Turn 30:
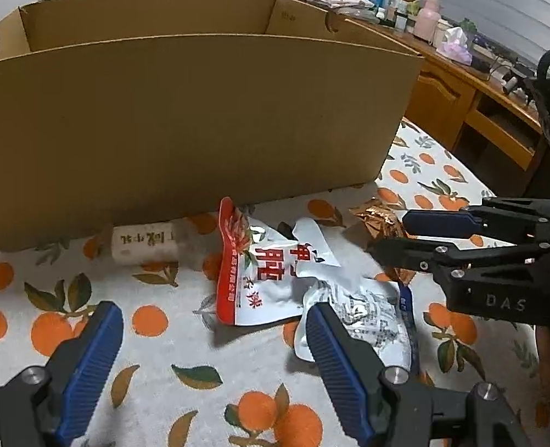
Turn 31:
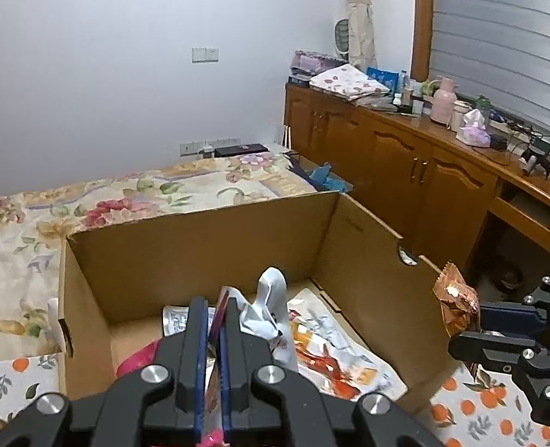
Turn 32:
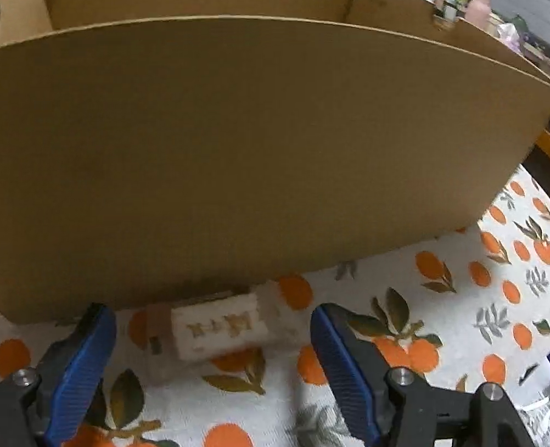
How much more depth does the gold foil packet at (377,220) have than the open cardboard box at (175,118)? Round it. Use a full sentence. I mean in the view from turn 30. The extra depth of the gold foil packet at (377,220) over the open cardboard box at (175,118) is 3 inches.
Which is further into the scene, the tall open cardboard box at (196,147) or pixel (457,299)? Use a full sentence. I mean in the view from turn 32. Measured from the camera, the farther of the tall open cardboard box at (196,147) and pixel (457,299) is pixel (457,299).
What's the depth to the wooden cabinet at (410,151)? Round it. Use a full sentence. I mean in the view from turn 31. Measured from the camera, the wooden cabinet at (410,151) is 58 inches away.
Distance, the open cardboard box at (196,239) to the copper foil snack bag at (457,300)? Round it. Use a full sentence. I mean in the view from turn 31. Taking depth into account, the open cardboard box at (196,239) and the copper foil snack bag at (457,300) are 10 inches apart.
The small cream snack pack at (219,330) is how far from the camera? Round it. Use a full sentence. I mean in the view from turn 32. The camera sees the small cream snack pack at (219,330) at a depth of 5 inches.
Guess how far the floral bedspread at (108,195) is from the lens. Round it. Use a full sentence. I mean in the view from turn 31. The range from the camera to the floral bedspread at (108,195) is 44 inches.
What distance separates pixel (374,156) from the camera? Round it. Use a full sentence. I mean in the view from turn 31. Measured from the camera, pixel (374,156) is 67 inches away.
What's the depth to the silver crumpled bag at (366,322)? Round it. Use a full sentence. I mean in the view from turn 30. Looking through the camera, the silver crumpled bag at (366,322) is about 7 inches away.
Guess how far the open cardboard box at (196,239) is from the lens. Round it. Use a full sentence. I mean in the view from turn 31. The z-distance from the camera to the open cardboard box at (196,239) is 13 inches.
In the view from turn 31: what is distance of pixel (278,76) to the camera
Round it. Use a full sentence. In camera coordinates, pixel (278,76) has a depth of 85 inches.
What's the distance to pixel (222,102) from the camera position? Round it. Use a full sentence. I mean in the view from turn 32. The picture puts pixel (222,102) at a depth of 3 inches.
